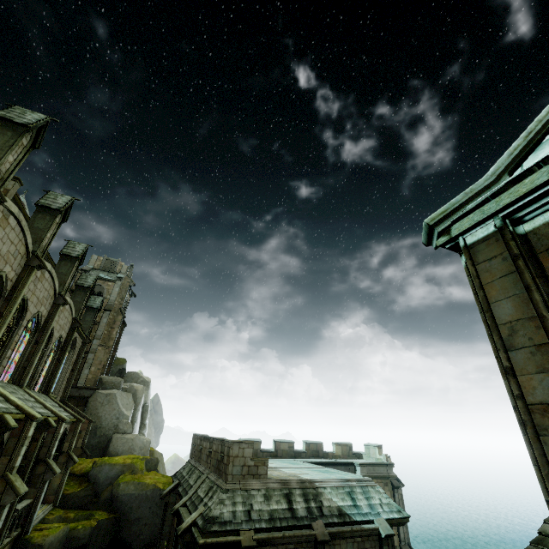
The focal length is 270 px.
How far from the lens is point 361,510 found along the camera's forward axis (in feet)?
49.8

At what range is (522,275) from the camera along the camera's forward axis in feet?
10.7

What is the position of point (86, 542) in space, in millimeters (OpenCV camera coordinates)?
(-12336, 17563, 17984)

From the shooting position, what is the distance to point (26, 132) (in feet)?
40.7

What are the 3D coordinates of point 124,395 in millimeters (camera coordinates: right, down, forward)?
(-17825, 14454, 32688)

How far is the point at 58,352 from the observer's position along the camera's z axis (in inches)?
938

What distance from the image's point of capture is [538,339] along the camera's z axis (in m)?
3.01

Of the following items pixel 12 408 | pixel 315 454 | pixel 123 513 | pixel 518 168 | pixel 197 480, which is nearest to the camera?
pixel 518 168

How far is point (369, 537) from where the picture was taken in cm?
1437

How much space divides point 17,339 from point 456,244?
74.0ft

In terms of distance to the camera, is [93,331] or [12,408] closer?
[12,408]

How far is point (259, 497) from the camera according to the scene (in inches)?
555

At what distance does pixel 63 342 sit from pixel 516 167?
3118 centimetres

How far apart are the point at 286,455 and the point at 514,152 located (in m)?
32.4

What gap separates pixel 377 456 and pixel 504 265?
110 ft

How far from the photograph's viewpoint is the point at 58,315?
2192 centimetres

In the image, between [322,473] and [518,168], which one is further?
[322,473]

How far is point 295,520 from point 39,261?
64.3ft

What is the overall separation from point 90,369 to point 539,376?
38.9m

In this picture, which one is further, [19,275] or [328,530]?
[19,275]

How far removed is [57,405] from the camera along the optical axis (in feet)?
72.4

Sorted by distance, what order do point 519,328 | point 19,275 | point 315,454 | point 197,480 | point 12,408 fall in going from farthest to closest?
point 315,454, point 197,480, point 19,275, point 12,408, point 519,328

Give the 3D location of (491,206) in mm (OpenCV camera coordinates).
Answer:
(2944, -927, 3730)
